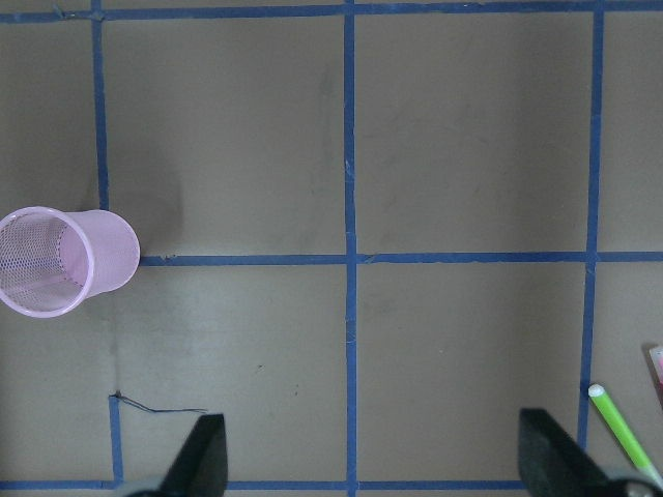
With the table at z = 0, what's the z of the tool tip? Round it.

Approx. 13 inches

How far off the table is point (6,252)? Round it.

Approx. 3 inches

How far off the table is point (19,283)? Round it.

Approx. 3 inches

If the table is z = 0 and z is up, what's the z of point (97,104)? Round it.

Approx. 0 inches

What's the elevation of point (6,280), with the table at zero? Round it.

Approx. 3 inches

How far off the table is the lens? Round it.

Approx. 19 inches

